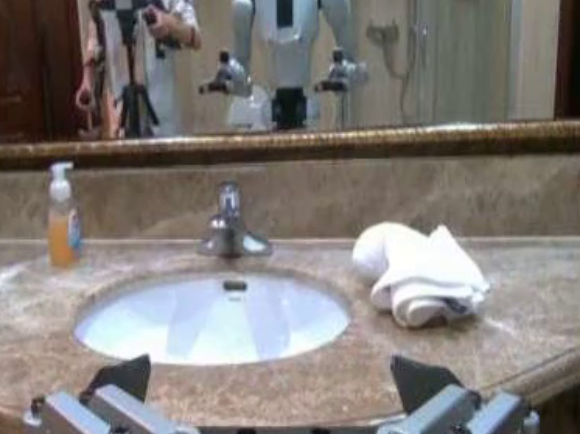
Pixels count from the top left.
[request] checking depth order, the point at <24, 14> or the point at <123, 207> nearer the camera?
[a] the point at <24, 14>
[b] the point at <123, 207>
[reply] [b] the point at <123, 207>
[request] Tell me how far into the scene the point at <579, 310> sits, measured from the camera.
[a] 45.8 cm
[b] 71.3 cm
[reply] [b] 71.3 cm
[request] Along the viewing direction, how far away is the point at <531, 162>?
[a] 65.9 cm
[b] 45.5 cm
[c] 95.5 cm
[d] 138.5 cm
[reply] [c] 95.5 cm
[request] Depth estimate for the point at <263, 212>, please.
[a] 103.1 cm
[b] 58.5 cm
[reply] [a] 103.1 cm
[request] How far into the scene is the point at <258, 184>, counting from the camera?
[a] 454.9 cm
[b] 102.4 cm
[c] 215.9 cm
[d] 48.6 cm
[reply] [b] 102.4 cm
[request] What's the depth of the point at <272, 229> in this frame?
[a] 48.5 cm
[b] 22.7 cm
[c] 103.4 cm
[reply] [c] 103.4 cm
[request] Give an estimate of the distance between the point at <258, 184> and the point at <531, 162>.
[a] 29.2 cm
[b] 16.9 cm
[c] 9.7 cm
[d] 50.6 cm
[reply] [d] 50.6 cm
